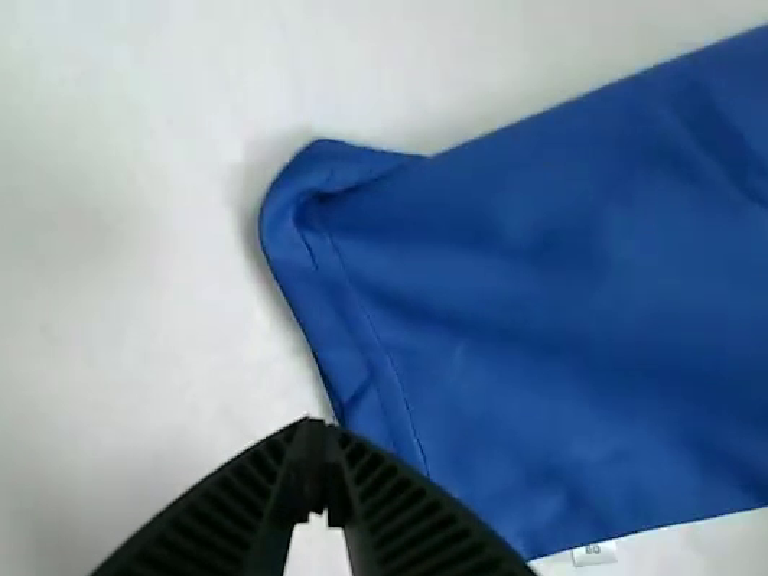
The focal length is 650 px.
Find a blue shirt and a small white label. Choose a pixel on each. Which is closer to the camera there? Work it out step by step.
Blue shirt: pixel (576, 334), depth ≈ 20.5 cm
Small white label: pixel (592, 550), depth ≈ 22.6 cm
Comparison: 20.5 < 22.6
Answer: blue shirt
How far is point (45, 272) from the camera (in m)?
0.213
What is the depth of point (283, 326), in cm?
21.2
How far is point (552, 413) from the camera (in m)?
0.213
